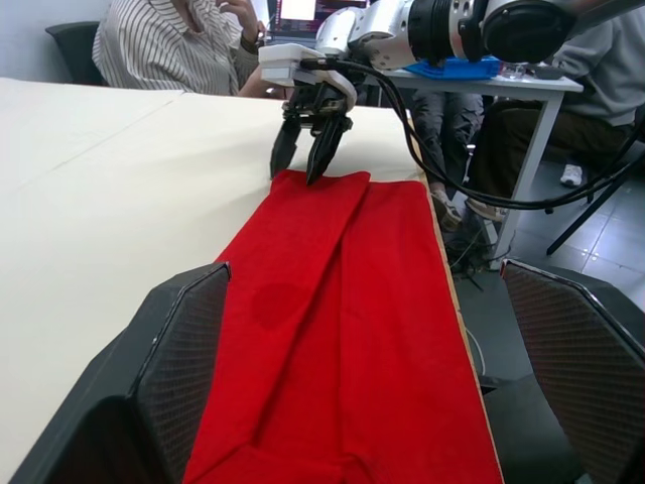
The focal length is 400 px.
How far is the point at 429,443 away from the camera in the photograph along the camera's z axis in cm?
18.2

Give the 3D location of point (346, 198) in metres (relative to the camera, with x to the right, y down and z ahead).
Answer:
(0.022, -0.040, 0.376)

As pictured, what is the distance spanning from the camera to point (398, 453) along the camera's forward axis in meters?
0.18

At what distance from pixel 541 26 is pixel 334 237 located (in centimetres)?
23.4

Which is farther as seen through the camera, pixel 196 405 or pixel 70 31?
pixel 70 31

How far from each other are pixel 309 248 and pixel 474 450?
17.5 cm

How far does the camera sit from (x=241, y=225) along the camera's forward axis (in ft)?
1.14

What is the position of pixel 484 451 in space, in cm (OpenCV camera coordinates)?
(7.4, 9.6, 17.9)

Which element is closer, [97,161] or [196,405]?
[196,405]

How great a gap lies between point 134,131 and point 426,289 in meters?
0.47

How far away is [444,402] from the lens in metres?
0.20

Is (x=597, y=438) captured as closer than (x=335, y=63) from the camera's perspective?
Yes

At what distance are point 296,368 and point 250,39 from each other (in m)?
0.93

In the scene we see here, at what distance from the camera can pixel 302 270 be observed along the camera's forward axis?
0.28m

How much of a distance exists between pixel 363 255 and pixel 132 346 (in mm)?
249

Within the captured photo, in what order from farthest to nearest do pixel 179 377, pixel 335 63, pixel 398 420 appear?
pixel 335 63, pixel 398 420, pixel 179 377

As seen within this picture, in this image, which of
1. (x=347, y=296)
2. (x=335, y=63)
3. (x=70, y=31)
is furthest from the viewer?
(x=70, y=31)

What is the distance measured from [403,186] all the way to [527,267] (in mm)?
326

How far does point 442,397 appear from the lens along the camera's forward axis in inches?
7.98

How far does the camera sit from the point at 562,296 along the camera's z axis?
0.250 feet

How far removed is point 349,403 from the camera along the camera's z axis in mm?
197

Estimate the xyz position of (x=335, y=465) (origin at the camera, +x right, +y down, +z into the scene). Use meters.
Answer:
(0.005, 0.098, 0.172)

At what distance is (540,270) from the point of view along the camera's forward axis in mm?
87
